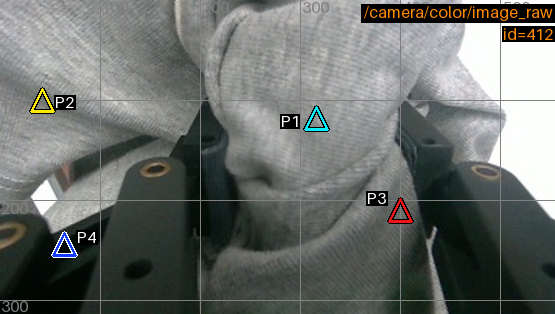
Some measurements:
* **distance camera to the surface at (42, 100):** 10.0 centimetres
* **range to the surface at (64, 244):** 6.9 centimetres
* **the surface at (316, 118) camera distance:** 7.2 centimetres
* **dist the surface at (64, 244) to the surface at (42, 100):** 5.3 centimetres
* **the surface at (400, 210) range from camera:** 8.1 centimetres
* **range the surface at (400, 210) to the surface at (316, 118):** 3.1 centimetres
